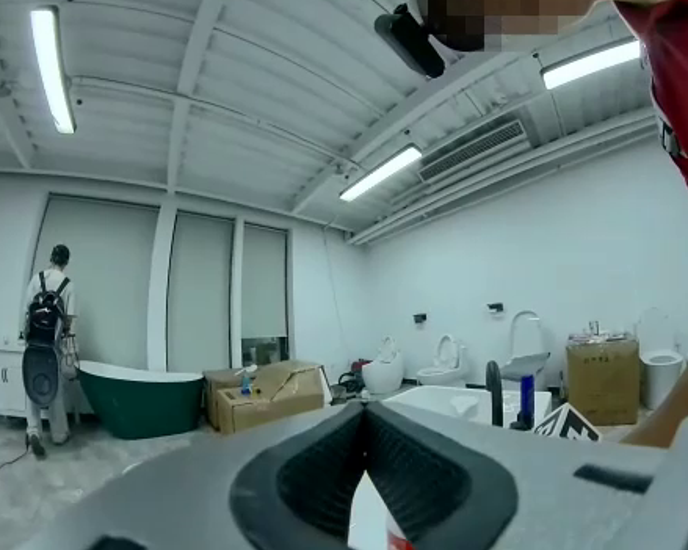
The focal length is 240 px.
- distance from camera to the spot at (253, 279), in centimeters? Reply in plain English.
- About 342cm.
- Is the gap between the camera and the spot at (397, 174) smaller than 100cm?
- nope
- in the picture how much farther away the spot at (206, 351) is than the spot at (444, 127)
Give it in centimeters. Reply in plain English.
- 56cm more distance.
